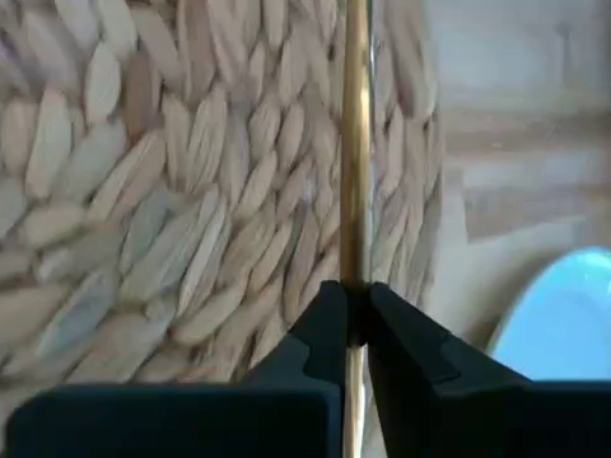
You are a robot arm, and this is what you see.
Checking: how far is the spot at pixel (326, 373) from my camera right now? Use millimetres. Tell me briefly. The spot at pixel (326, 373) has a depth from the camera of 61mm.
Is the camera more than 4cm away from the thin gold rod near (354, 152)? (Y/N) Y
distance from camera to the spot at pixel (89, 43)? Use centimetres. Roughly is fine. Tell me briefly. The spot at pixel (89, 43) appears at a camera distance of 11cm.
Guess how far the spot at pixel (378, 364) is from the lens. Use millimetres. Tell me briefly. From where the picture was taken, the spot at pixel (378, 364) is about 81mm away.
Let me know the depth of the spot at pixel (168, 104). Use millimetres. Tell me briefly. The spot at pixel (168, 104) is at a depth of 123mm.
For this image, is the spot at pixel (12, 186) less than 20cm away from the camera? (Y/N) Y
